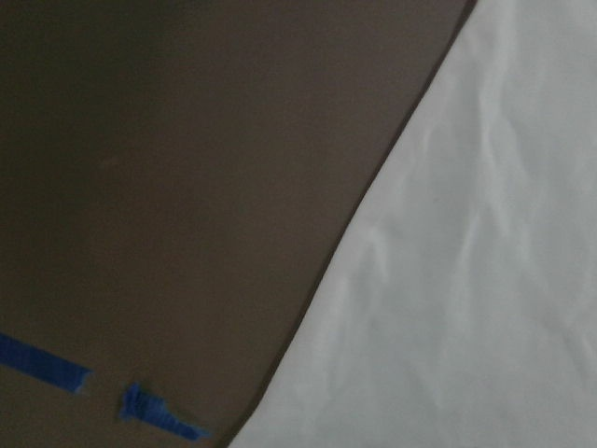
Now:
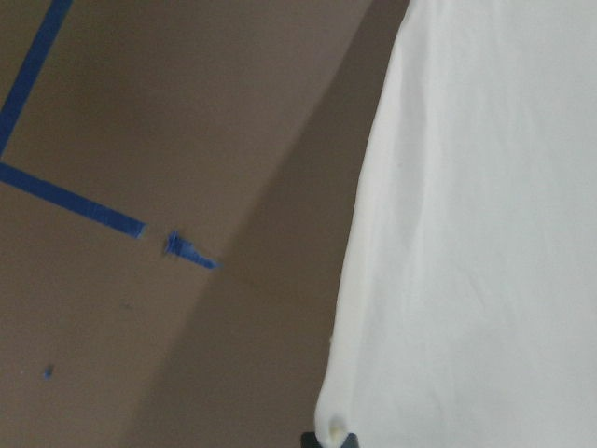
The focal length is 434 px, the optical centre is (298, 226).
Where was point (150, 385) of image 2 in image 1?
out of view
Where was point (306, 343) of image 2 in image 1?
out of view
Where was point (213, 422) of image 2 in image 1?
out of view
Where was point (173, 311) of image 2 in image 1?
out of view
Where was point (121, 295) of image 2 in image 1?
out of view
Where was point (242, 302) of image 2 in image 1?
out of view
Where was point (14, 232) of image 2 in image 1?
out of view
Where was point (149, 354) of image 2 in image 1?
out of view
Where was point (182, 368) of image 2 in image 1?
out of view
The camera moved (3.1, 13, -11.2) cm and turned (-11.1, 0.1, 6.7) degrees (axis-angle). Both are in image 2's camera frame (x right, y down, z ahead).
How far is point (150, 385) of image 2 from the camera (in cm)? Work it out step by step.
Same point in image 1: out of view, so can't triangulate
Depth by eye ~ 27.2 cm
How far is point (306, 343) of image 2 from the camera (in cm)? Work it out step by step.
Same point in image 1: out of view, so can't triangulate
Depth by eye ~ 28.3 cm
